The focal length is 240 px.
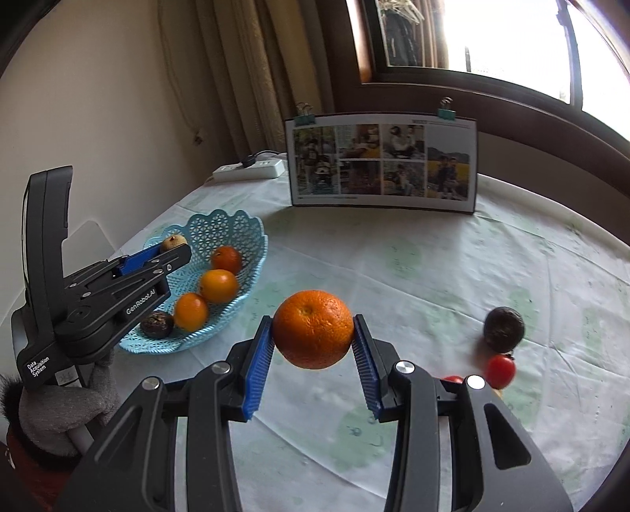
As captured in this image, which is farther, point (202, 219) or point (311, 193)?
point (311, 193)

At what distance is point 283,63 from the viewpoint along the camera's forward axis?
585mm

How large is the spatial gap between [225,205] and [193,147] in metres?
0.511

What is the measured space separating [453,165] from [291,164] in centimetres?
24.5

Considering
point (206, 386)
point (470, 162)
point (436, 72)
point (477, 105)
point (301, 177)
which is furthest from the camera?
point (436, 72)

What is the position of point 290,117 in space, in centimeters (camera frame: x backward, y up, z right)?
(-70.8, 47.4, -7.6)

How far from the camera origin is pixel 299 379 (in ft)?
0.594

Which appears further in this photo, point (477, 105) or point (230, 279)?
point (477, 105)

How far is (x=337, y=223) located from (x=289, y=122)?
0.579 feet

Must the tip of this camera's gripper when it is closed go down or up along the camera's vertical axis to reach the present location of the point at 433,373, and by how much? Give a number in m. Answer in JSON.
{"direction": "down", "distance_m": 0.056}

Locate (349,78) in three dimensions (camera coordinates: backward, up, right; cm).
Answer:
(-61.5, 57.9, 11.8)

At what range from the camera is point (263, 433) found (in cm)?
14.9

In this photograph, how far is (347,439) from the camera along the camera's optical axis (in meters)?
0.138

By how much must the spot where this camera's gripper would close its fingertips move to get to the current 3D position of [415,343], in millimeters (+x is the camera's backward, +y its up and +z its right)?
(-57, -36, 87)

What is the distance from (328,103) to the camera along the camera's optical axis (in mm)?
710

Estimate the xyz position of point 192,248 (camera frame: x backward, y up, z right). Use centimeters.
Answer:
(-31.4, 1.5, -17.2)

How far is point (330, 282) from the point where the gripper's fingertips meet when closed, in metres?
0.127

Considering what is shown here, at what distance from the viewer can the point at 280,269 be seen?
0.929 feet

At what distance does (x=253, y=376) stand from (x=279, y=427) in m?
0.116

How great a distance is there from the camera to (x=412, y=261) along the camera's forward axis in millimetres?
258

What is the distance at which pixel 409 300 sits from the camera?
221mm

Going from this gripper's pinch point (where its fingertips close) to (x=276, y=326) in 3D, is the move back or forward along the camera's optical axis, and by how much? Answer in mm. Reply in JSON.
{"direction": "back", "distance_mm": 22}

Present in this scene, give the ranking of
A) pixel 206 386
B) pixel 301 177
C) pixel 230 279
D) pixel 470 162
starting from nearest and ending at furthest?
pixel 206 386
pixel 230 279
pixel 470 162
pixel 301 177

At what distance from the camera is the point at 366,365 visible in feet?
0.279

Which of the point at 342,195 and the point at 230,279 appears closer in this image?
the point at 230,279

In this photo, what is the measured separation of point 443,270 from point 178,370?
30.0cm

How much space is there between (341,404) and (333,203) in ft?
0.941
